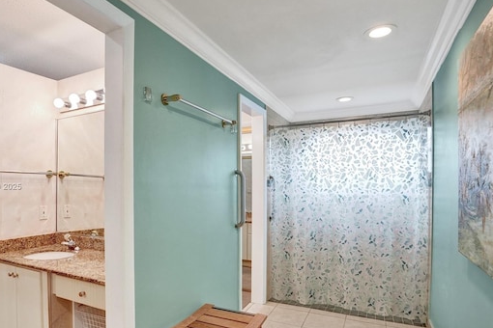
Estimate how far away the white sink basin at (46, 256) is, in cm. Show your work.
Edge pixels: (25, 255), (73, 255)
True size ≈ 37.8 cm
Apparent size = 73 - 25 = 48 px
Focal length ≈ 320 px
Depth = focal length × true size / apparent size = 320 × 37.8 / 48 = 252.0 cm
